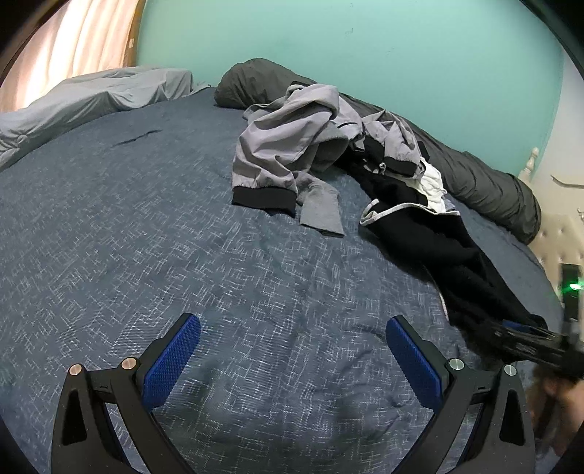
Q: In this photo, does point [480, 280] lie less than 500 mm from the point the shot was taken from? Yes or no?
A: yes
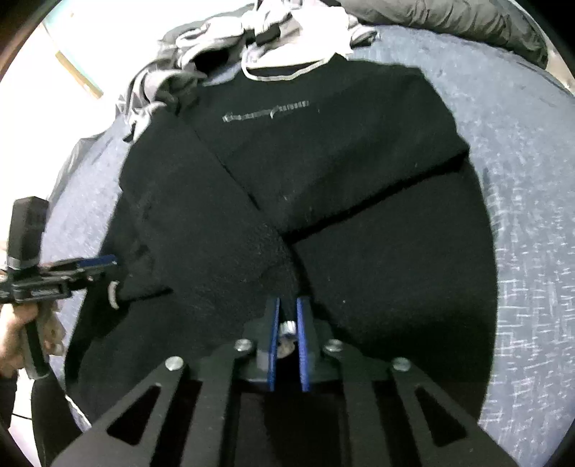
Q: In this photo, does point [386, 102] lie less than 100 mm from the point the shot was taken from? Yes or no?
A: no
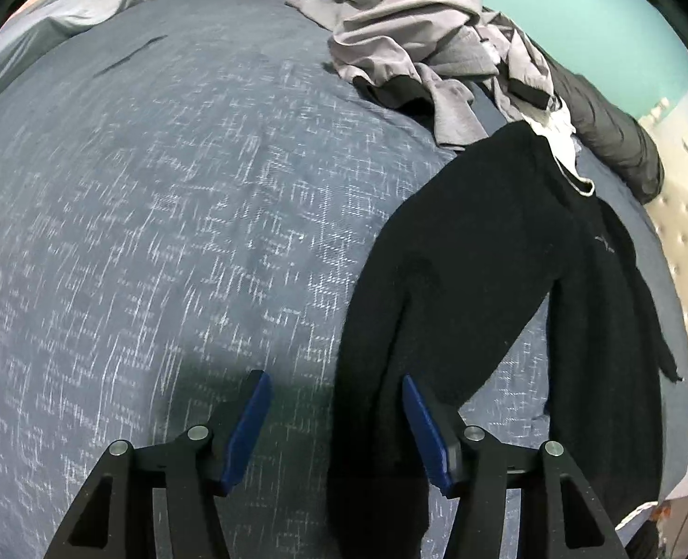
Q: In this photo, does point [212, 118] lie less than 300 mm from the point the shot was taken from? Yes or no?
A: yes
